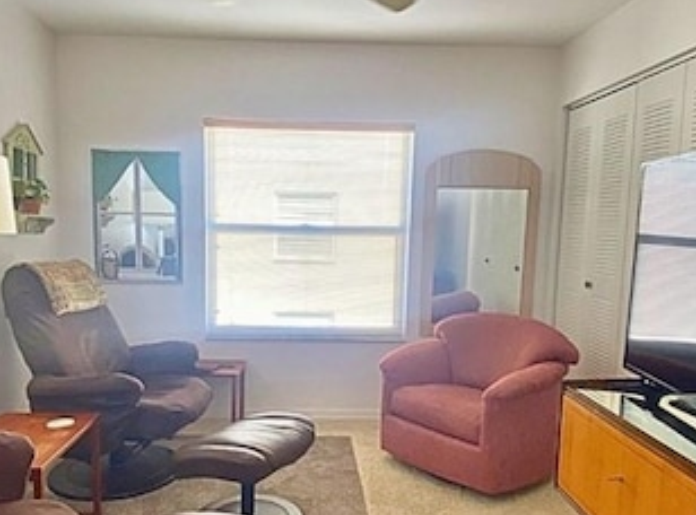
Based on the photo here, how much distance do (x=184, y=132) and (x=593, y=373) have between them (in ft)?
9.41

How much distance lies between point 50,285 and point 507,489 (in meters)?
2.44

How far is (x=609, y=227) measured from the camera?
369cm

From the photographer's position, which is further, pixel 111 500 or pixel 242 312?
pixel 242 312

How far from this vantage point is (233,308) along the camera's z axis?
4474 millimetres

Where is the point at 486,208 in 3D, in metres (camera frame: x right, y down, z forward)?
(0.91, -0.31, 4.48)

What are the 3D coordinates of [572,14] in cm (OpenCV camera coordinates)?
(120, -129, 371)

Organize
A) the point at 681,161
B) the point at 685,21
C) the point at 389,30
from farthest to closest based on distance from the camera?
1. the point at 389,30
2. the point at 685,21
3. the point at 681,161

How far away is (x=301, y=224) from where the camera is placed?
4.46m

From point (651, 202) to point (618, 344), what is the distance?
1312mm

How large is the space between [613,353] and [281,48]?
2.67 m

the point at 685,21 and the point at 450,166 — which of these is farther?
the point at 450,166

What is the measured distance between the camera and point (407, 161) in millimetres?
4456

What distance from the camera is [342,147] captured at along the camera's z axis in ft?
14.6

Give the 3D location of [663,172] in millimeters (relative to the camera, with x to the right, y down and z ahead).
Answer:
(1081, -287, 2374)

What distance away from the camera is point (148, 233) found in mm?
4333

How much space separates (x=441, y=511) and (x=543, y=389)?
0.75m

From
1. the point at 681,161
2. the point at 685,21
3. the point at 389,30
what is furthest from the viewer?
the point at 389,30

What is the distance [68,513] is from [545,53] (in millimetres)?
3852

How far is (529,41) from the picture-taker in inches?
169

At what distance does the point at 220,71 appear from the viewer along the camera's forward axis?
4274 millimetres

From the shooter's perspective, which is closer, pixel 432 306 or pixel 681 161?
pixel 681 161

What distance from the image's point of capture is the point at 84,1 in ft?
11.6
